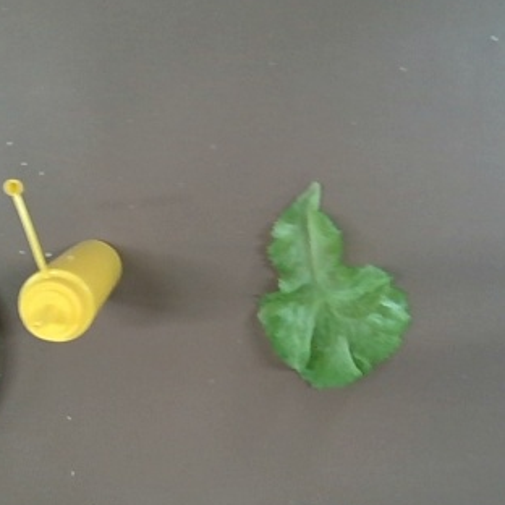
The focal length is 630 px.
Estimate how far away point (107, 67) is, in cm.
49.7
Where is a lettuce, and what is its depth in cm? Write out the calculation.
Position in the image: (331, 301)
Opposite edges: (269, 232), (374, 368)
Size in the image = sqrt((374 - 269)^2 + (368 - 232)^2) = 172 px
Physical size ≈ 14.9 cm
Distance from the camera = focal length * physical size / size in the image = 630 * 14.9 / 172 = 54.6 cm
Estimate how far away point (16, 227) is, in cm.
52.7
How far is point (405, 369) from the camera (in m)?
0.546
